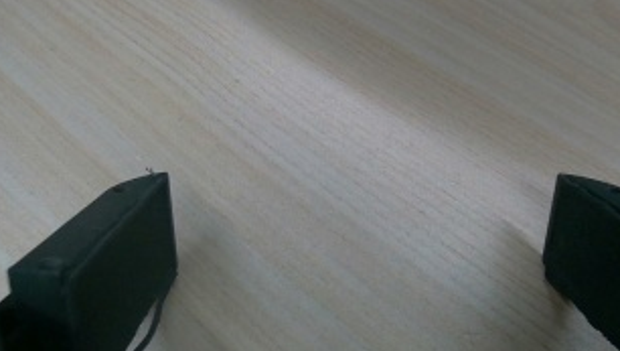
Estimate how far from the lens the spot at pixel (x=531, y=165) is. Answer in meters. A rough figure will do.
~0.11 m.
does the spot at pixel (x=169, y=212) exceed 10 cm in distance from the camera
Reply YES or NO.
NO.
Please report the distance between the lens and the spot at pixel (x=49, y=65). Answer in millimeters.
~130 mm.
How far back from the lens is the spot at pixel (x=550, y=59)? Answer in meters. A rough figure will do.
~0.13 m.
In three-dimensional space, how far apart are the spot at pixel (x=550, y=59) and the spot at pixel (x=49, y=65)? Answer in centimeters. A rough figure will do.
~15 cm.
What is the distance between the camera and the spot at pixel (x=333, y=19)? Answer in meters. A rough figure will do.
~0.14 m.
